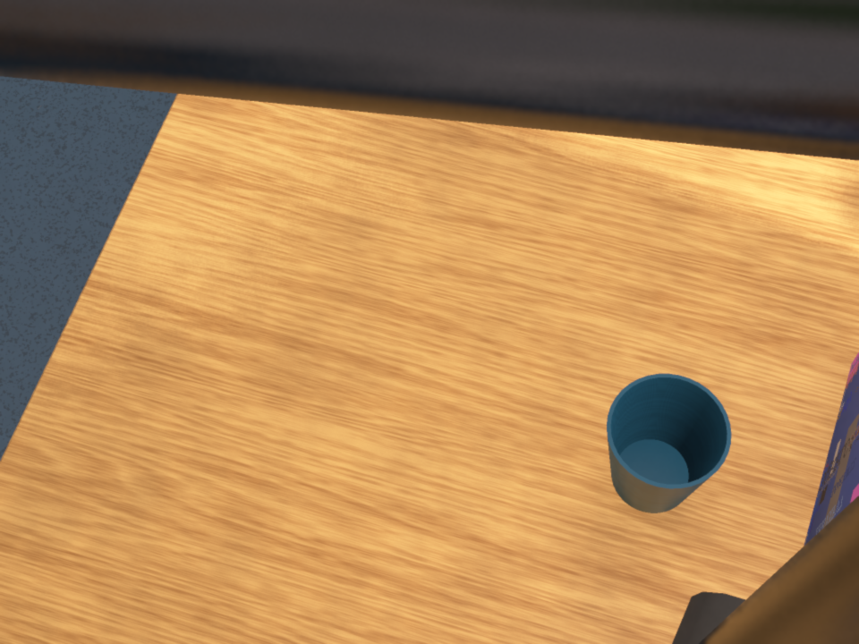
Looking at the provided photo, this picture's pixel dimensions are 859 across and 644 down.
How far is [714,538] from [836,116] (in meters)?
0.755

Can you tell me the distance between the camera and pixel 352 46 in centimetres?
33.0

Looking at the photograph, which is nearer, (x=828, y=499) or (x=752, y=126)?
(x=752, y=126)

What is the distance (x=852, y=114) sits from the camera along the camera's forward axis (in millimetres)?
278

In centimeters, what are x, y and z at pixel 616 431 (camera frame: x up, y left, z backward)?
(-8.0, -13.7, -98.0)

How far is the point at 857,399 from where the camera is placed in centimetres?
96.8

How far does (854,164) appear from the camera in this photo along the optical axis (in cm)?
114.6

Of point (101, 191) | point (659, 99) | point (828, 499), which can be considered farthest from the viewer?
point (101, 191)

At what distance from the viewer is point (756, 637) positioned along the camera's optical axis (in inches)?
24.81

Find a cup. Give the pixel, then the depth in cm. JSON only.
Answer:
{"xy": [665, 440], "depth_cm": 102.4}

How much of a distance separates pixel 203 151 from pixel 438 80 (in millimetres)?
861

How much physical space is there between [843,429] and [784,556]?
10.4 centimetres

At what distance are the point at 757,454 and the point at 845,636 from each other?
19.20 inches

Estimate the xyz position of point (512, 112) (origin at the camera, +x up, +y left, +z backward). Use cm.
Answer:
(5.1, -2.0, -32.5)

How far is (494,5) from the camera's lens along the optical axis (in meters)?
0.307

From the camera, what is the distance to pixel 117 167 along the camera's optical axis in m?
1.967

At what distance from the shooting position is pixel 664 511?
1.001 meters

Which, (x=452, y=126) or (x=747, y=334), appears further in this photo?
(x=452, y=126)
